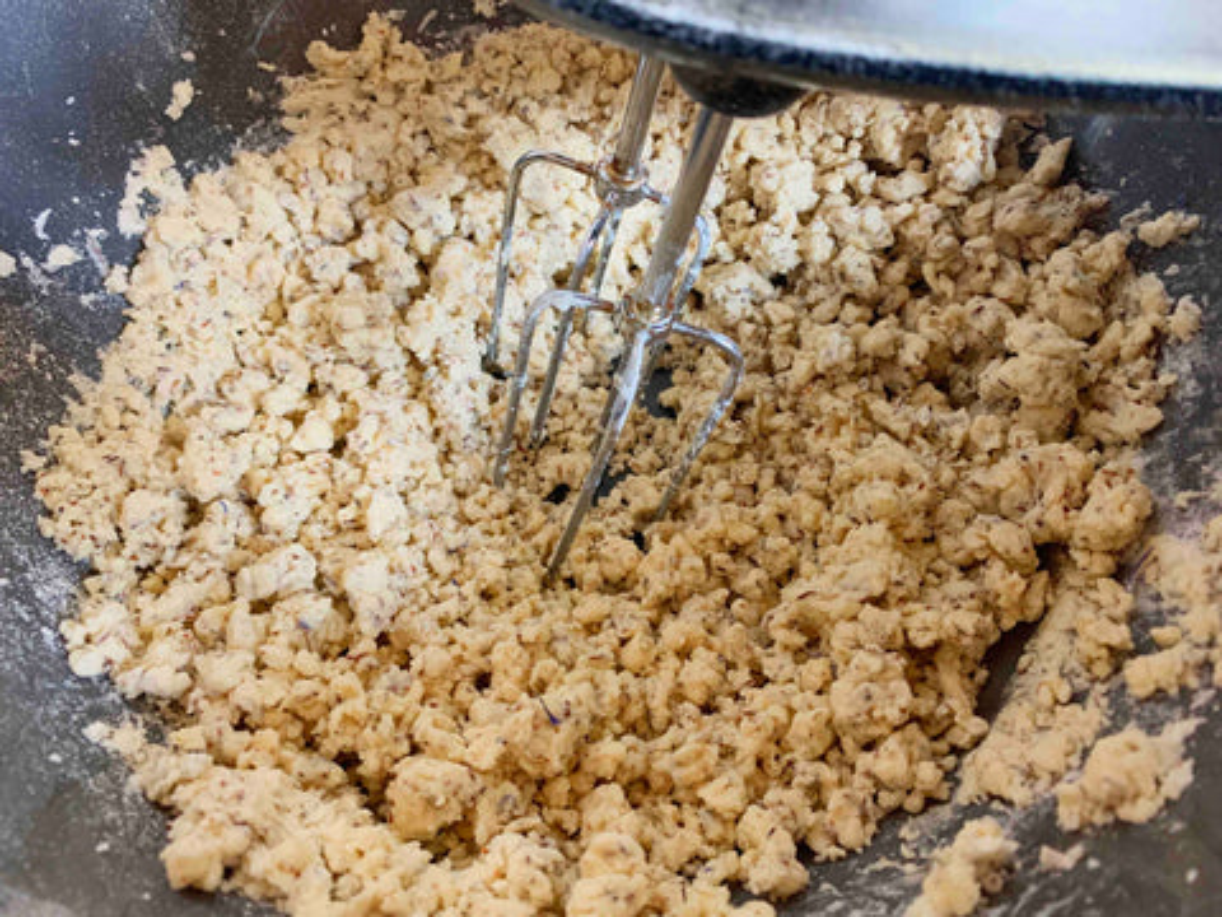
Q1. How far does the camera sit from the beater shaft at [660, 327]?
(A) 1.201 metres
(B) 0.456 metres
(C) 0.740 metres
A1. B

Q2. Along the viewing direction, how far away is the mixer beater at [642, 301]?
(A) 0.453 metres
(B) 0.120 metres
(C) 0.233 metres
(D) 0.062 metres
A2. A

